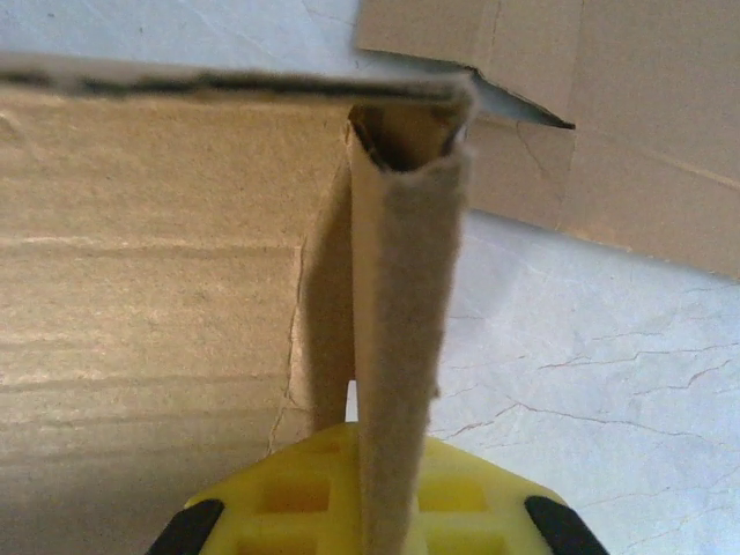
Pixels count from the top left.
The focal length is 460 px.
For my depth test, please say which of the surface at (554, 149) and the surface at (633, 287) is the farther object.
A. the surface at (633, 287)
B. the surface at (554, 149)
A
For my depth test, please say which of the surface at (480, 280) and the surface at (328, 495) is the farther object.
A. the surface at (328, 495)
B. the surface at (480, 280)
B
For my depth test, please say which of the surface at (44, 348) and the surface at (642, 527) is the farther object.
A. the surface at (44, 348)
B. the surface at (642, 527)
B
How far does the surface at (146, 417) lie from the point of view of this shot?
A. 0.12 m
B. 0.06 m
A
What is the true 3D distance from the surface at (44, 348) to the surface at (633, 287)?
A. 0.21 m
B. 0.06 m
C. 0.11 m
A
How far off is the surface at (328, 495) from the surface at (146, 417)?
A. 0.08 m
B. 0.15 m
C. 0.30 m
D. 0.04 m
A
